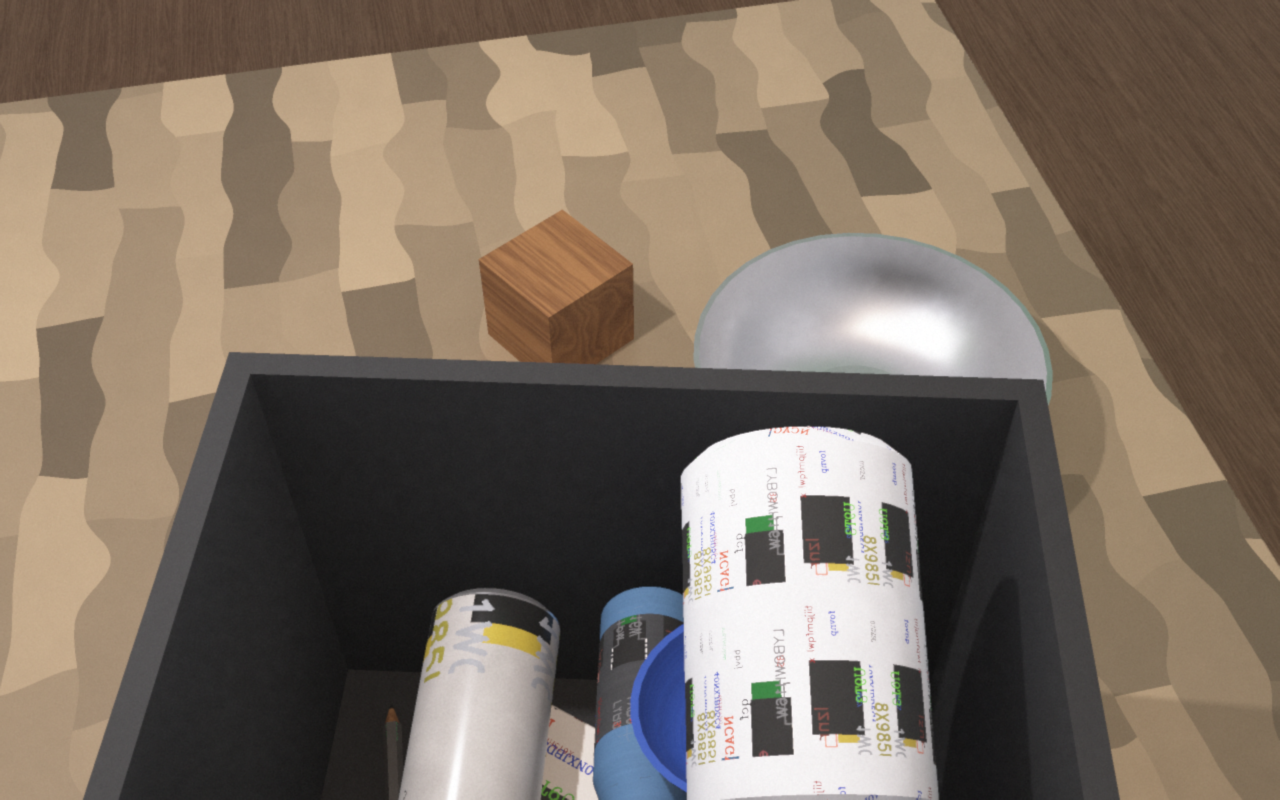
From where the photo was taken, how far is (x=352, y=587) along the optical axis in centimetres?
61.8

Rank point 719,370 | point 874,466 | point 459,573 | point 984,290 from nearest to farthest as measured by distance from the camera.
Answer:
point 874,466 < point 719,370 < point 459,573 < point 984,290

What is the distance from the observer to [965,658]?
57.7 centimetres

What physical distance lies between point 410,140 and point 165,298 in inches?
7.85

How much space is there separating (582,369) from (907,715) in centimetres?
17.3

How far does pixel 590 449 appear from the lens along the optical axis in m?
0.534

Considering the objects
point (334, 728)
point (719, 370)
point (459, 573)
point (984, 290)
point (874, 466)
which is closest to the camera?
point (874, 466)

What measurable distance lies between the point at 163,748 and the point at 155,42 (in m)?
2.318

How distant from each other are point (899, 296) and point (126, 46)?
208.6 cm

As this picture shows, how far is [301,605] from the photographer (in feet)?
1.932

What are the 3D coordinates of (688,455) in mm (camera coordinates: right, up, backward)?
(19, -21, -534)

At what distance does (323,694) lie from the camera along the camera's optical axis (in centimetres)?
63.0

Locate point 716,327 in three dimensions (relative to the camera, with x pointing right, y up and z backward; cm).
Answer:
(4.2, 4.0, -76.8)

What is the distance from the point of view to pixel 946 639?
2.034ft

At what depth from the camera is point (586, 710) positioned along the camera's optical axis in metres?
0.660

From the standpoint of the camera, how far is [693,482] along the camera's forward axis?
18.13 inches

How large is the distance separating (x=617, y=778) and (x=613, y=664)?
53 mm

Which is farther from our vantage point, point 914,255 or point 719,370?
point 914,255

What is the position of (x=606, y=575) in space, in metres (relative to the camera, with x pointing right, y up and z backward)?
(-0.014, -0.076, -0.600)

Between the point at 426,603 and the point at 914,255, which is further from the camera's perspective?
the point at 914,255

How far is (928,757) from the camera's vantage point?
0.424 metres

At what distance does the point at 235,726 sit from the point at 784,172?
54.6cm

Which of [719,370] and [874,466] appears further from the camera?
[719,370]
